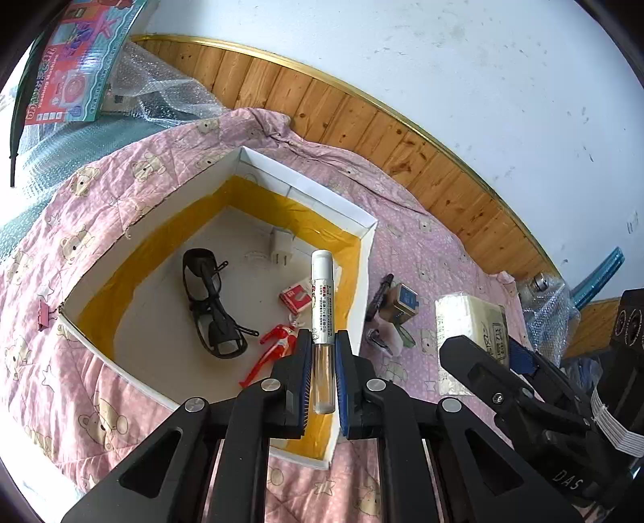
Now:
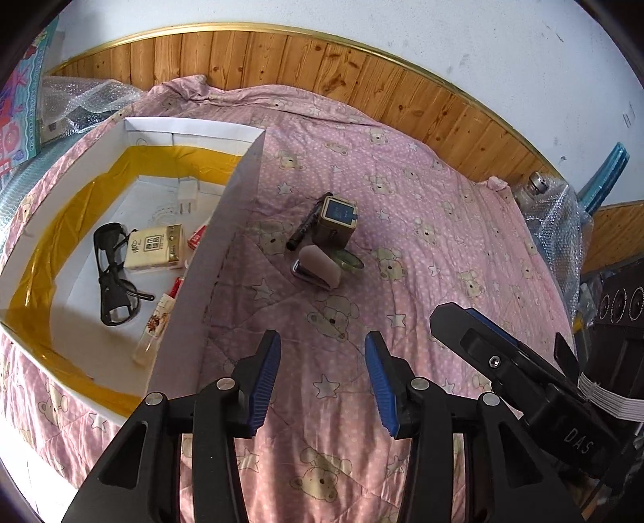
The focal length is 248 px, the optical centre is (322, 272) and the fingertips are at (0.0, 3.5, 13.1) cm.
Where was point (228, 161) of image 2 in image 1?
[333, 231]
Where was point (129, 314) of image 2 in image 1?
[237, 348]
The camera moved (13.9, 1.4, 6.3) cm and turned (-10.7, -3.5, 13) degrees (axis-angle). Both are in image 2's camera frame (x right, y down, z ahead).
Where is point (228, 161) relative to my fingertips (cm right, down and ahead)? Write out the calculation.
In image 1: (333, 231)
Lens distortion: too large to triangulate
Depth ≈ 28.3 cm
Right of the camera ≈ -12.1 cm
Down from the camera ≈ -14.5 cm
From the fingertips = (right, down, depth) - fingertips = (-12.1, -14.5, 28.3) - (0.0, 3.5, 13.1) = (-12.1, -18.0, 15.2) cm
If I closed now, would that point be between the fingertips? no
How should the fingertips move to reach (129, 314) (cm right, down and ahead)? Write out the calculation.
In image 1: (237, 348)
Lens distortion: too large to triangulate
Depth ≈ 20.5 cm
Right of the camera ≈ -20.9 cm
Down from the camera ≈ 4.5 cm
From the fingertips = (right, down, depth) - fingertips = (-20.9, 4.5, 20.5) - (0.0, 3.5, 13.1) = (-20.9, 1.0, 7.4) cm
If I closed now, would that point be between the fingertips? no
